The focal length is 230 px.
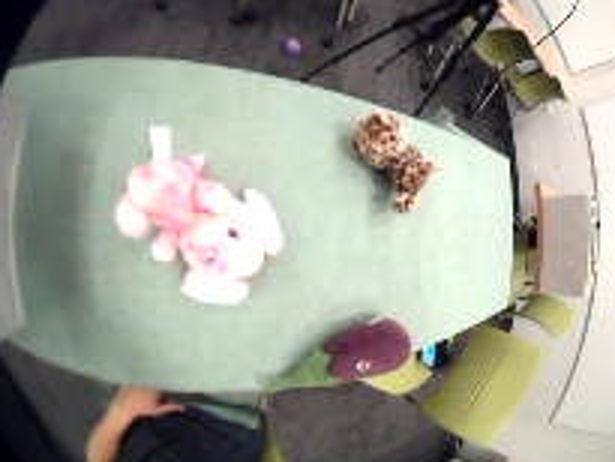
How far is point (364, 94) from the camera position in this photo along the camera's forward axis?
1148mm

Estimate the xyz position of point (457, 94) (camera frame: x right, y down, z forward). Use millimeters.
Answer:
(1196, -1116, 1403)

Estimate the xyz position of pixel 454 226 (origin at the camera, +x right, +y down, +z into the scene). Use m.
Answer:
(0.304, -0.008, 0.413)

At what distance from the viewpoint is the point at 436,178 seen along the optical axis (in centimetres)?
39.3

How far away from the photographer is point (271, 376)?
0.970 feet

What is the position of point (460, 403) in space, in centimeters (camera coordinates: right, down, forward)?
(58.3, 70.0, 63.1)

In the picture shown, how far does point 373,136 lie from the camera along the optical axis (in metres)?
0.28

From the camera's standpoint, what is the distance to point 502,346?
0.65 m

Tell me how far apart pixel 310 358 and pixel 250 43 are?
135.2 centimetres

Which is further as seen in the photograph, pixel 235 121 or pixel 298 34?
pixel 298 34

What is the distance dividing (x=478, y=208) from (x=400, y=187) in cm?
29.1

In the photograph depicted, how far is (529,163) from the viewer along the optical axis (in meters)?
1.49

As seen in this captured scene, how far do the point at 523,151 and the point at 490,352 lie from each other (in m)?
2.05

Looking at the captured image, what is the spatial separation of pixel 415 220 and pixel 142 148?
1.412ft

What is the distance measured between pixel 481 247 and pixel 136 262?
0.66m

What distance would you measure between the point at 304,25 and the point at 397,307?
1496 mm

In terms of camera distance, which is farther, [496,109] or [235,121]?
[496,109]

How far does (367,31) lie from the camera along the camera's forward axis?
1144 millimetres

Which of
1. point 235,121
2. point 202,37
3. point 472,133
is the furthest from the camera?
point 472,133

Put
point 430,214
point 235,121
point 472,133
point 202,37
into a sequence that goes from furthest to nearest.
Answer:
point 472,133 → point 202,37 → point 430,214 → point 235,121

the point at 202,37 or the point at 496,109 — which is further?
the point at 496,109

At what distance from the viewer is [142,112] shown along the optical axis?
23.1 centimetres

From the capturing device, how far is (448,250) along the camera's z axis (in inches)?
16.06
